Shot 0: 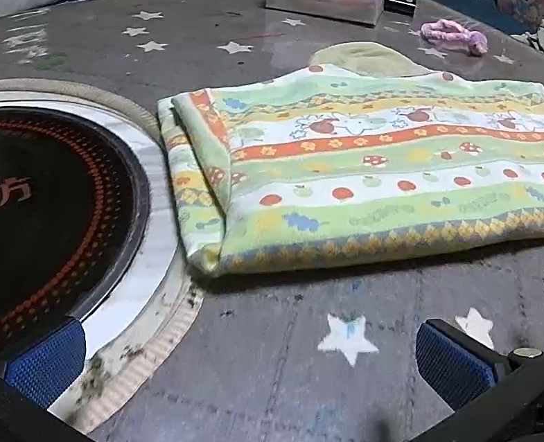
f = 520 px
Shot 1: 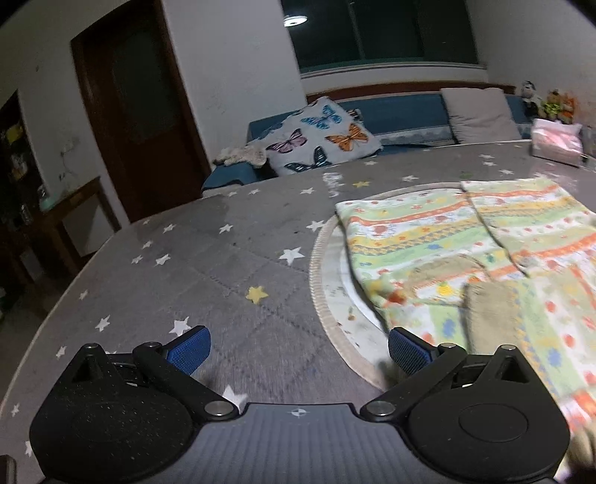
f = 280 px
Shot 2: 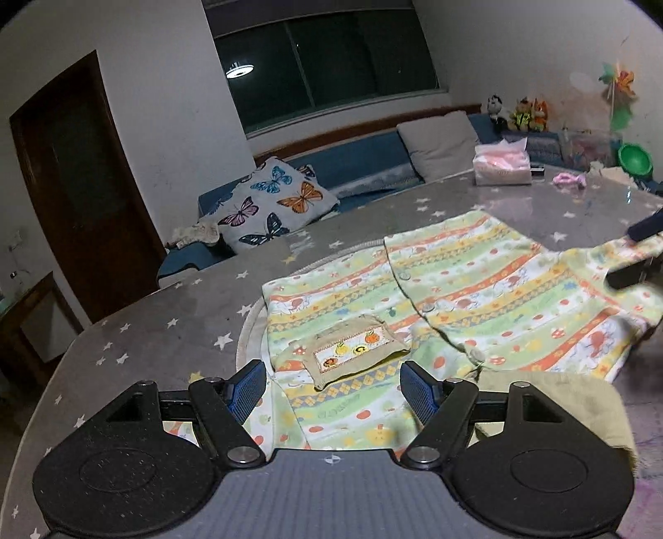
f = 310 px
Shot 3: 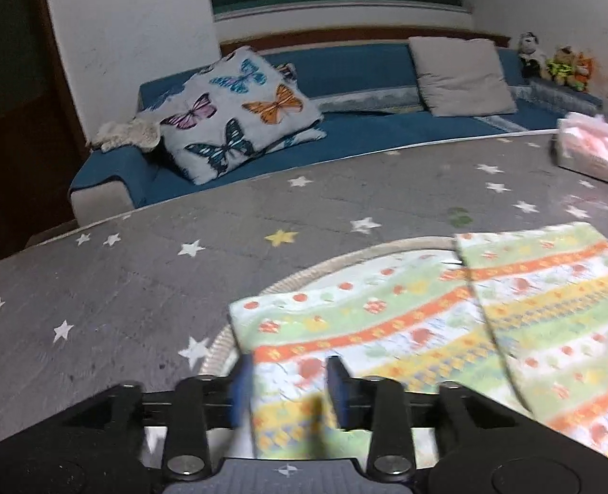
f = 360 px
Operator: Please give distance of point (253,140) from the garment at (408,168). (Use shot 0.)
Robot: 84 millimetres.
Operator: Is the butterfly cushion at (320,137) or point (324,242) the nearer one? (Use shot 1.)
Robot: Point (324,242).
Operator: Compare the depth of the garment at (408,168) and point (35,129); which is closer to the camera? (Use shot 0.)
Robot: The garment at (408,168).
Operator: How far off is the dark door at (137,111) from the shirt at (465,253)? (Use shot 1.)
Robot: 2371 millimetres.
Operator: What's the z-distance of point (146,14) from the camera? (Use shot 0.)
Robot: 488 millimetres.
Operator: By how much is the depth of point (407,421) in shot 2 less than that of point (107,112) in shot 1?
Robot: 1385 millimetres.
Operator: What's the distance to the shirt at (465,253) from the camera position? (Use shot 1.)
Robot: 220 millimetres.
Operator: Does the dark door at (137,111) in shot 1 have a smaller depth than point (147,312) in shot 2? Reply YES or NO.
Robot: NO.
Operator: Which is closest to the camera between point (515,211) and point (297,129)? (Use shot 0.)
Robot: Point (515,211).
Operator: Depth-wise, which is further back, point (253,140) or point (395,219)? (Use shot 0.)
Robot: Point (253,140).
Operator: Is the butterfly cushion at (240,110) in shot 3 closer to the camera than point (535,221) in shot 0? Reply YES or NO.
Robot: NO.
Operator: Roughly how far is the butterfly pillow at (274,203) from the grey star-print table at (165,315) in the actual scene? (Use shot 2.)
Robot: 1167 millimetres.
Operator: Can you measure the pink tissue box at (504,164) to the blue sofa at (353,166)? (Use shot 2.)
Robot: 1463 millimetres.
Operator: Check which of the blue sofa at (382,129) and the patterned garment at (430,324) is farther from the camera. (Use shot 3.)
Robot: The blue sofa.
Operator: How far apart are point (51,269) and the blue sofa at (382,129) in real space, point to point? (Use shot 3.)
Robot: 1418 millimetres.
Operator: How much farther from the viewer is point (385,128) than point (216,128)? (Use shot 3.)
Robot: 246 millimetres.
